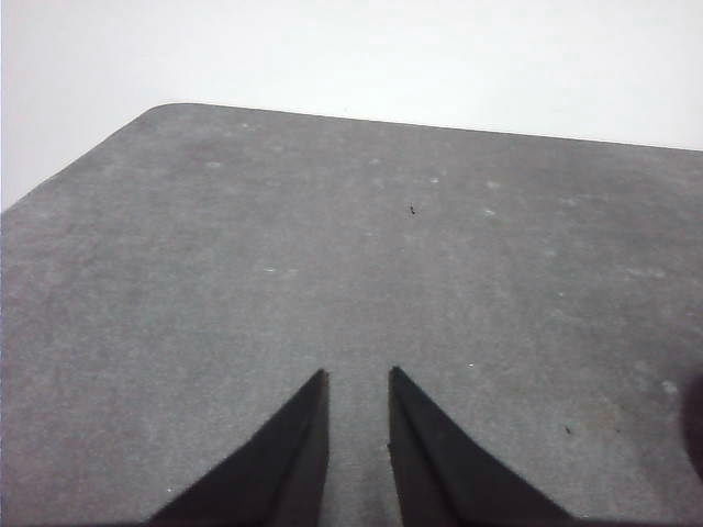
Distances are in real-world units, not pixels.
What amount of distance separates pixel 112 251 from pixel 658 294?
0.42 meters

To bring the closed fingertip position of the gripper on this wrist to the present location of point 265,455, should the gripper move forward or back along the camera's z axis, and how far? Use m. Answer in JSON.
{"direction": "back", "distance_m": 0.040}

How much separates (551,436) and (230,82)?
1.986 feet

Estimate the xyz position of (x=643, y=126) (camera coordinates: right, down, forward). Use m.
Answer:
(0.401, -0.195, 0.709)

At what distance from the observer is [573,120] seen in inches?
27.77

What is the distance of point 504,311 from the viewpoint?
355mm

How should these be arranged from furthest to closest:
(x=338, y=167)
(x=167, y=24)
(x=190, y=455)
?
(x=167, y=24), (x=338, y=167), (x=190, y=455)

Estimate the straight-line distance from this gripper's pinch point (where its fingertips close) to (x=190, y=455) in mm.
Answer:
152

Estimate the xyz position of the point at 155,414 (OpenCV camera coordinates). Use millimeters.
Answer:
(-104, 76, 254)

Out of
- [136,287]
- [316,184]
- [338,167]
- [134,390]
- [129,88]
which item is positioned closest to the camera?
[134,390]

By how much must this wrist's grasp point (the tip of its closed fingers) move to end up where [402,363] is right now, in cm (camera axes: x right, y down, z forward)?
(2.5, 3.1, 17.7)

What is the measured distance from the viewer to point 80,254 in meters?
0.37

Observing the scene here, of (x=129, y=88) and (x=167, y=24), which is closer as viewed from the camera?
(x=167, y=24)

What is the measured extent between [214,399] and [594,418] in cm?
20.8

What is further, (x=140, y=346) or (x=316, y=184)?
(x=316, y=184)

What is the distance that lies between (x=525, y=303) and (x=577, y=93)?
17.71 inches

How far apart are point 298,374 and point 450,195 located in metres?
0.30

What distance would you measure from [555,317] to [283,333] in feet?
0.62

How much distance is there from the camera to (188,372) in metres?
0.28

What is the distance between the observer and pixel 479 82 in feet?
2.23

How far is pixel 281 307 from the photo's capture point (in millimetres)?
336

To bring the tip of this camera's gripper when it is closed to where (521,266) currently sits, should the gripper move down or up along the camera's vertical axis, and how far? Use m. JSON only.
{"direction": "up", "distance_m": 0.028}

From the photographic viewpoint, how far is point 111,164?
508 millimetres

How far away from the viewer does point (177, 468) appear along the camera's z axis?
9.08 inches

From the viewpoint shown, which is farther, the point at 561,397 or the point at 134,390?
the point at 561,397

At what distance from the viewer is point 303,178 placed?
522mm

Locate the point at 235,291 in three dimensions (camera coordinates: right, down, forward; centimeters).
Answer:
(-8.6, 1.9, 34.7)
